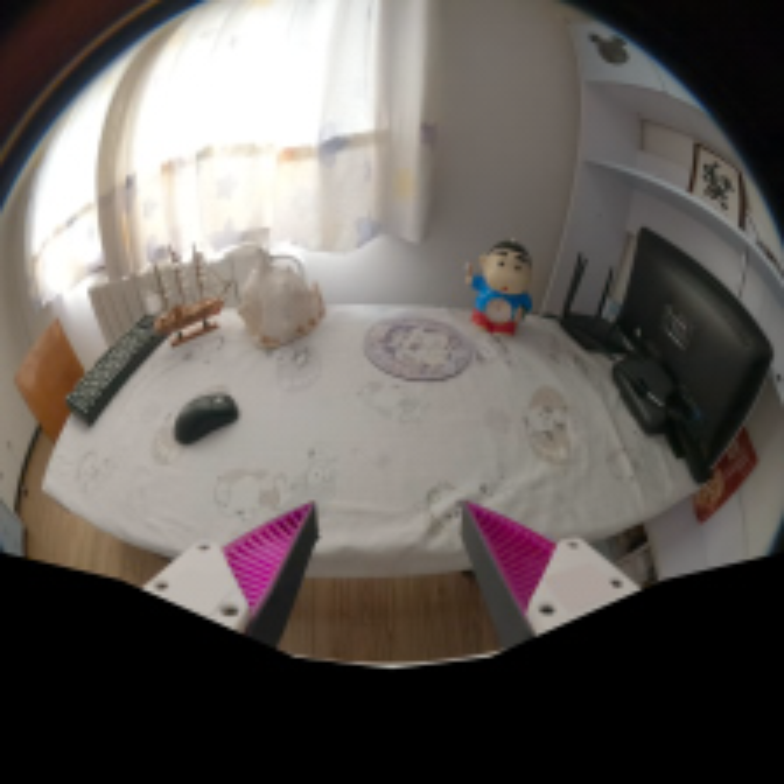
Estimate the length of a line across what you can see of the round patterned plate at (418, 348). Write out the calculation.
True span ≈ 24.1 cm
Edges: (365, 350), (477, 350)
Apparent span = 477 - 365 = 112 px
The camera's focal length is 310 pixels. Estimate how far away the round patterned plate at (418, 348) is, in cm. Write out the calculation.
Distance = focal length × true span / apparent span = 310 × 24.1 / 112 = 66.7 cm
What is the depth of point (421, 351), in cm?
62.5
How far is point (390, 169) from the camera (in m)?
0.68
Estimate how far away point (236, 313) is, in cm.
69.3
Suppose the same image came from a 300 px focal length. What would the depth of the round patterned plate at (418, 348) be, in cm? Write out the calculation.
Distance = focal length × true span / apparent span = 300 × 24.1 / 112 = 64.6 cm
